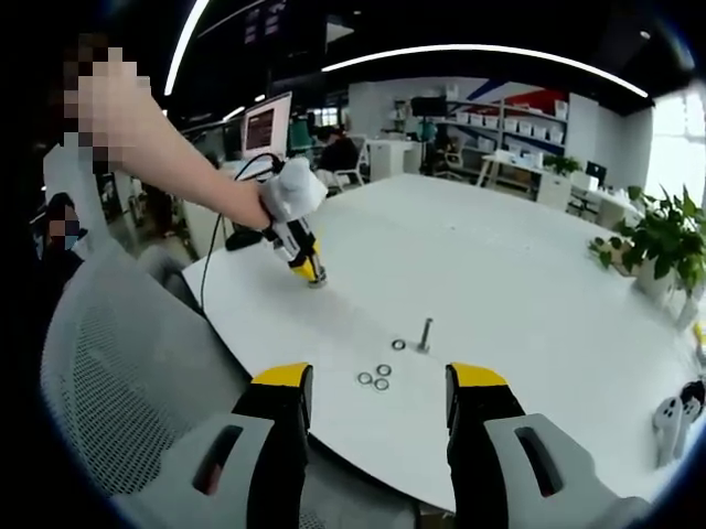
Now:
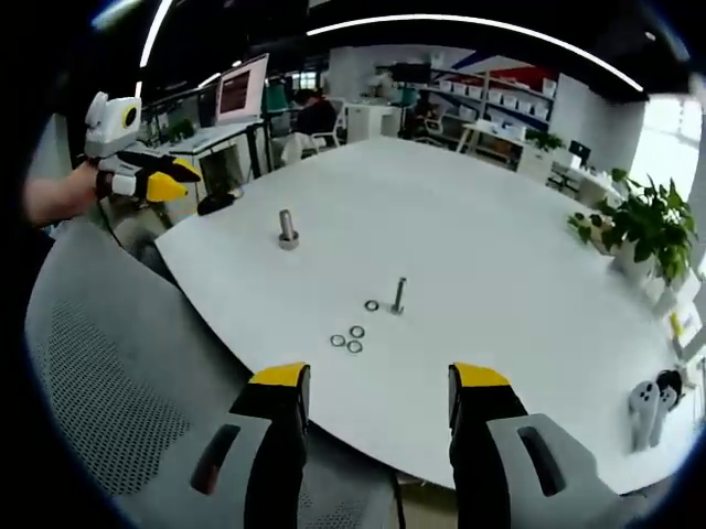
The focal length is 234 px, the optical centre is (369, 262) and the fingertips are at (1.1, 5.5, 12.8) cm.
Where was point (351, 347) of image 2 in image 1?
[379, 384]
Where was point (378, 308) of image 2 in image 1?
[405, 347]
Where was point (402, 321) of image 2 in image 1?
[428, 359]
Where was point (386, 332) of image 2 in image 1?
[413, 370]
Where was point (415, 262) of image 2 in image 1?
[440, 301]
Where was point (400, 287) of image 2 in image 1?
[427, 327]
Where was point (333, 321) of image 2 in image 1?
[361, 359]
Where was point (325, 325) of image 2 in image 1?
[353, 363]
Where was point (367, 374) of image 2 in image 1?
[393, 411]
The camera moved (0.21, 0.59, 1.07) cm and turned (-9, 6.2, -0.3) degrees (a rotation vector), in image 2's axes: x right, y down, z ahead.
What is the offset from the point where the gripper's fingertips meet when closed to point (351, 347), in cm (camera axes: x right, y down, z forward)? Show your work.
Match in image 1: (379, 384)
Lens distortion: small
Corrected for the turn = (379, 384) rotated by (9, -6.2, 0.3) degrees = (353, 341)
Parallax in y = 341 − 347 = -6 px, too small to triangulate
Estimated depth ≈ 26.5 cm
Right of the camera ≈ -2.1 cm
Down from the camera ≈ 10.1 cm
From the fingertips = (right, down, depth) − fingertips = (-2.1, 10.1, 26.5) − (1.1, 5.5, 12.8) = (-3.2, 4.6, 13.7) cm
Is that point where the fingertips would close? no
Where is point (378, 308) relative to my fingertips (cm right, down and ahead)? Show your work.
Match in image 1: (405, 347)
Lens distortion: small
Corrected for the turn = (405, 347) rotated by (9, -6.2, 0.3) degrees = (378, 307)
Parallax in y = 307 − 308 = -1 px, too small to triangulate
Estimated depth ≈ 31.1 cm
Right of the camera = (x − centre x) × depth / focal length = (378 − 369) × 31.1 / 234 = 1.2 cm
Down from the camera = (y − centre y) × depth / focal length = (308 − 262) × 31.1 / 234 = 6.1 cm
From the fingertips = (right, down, depth) − fingertips = (1.2, 6.1, 31.1) − (1.1, 5.5, 12.8) = (0.1, 0.6, 18.3) cm
Is that point where the fingertips would close? no
